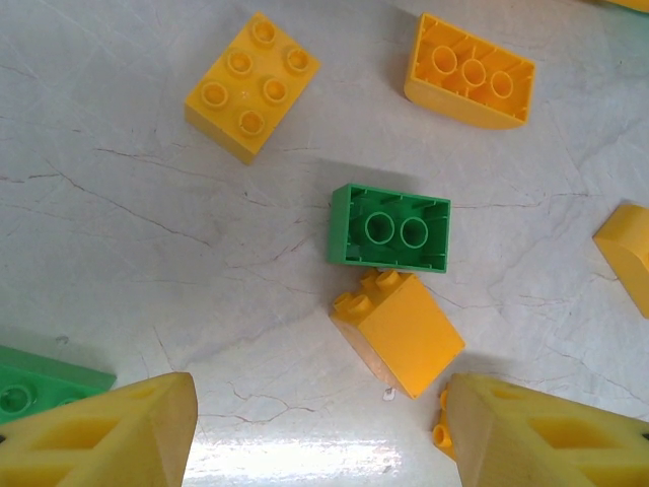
If I tell someone standing where the camera is to look left of the yellow six-stud lego at pixel (251, 85) to find the tipped yellow lego at pixel (398, 329), is that correct advice?
Answer: no
If the upturned green lego at pixel (390, 228) were mistakenly moved to exactly where the yellow six-stud lego at pixel (251, 85) is, would it shift to the right or left?
Answer: left
Were the curved yellow lego at pixel (469, 71) exchanged with an item placed at the very middle of the picture, in which direction, right or left, would the item be carried?
Answer: right
